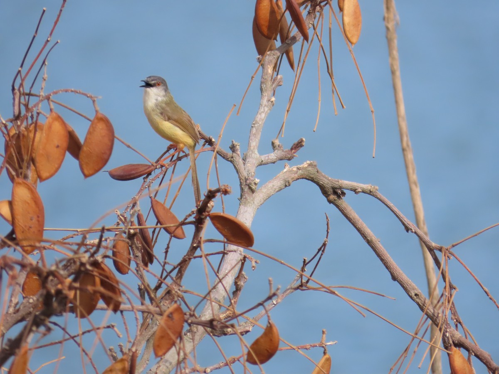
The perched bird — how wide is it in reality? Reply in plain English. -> About 3.4 centimeters across.
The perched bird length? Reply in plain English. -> Somewhere around 12.2 centimeters.
